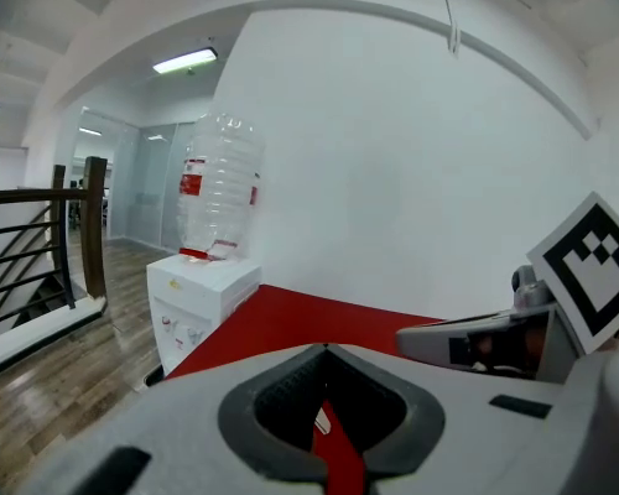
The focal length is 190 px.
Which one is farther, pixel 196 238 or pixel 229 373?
pixel 196 238

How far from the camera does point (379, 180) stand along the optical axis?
2.074 ft

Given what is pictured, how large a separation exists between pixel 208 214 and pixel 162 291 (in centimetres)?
28.1

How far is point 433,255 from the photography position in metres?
0.638

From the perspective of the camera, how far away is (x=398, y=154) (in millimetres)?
608

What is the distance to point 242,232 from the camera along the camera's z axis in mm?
629

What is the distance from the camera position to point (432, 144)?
57.9 cm

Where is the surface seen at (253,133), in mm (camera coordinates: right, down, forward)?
(-172, -343, 505)

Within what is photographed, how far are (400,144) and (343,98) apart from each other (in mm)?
282

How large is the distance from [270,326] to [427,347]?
17.74 inches

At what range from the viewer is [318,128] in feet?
2.087

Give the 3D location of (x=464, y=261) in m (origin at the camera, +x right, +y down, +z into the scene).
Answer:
(0.633, 0.055, 0.620)

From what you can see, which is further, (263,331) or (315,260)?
(315,260)

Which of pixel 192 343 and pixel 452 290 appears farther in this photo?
pixel 452 290

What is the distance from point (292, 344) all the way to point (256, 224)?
470 mm

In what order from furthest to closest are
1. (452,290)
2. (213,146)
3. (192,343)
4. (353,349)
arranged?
(452,290) → (192,343) → (213,146) → (353,349)

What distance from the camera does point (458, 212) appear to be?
0.599 meters

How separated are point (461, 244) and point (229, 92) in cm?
117.2

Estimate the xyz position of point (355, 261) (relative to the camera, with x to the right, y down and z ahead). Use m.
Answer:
(0.175, 0.054, 0.688)

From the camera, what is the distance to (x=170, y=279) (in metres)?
0.480

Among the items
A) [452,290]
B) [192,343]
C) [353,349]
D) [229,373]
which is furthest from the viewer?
[452,290]

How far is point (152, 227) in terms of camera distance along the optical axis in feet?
11.083

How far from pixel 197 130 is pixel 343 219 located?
0.550m
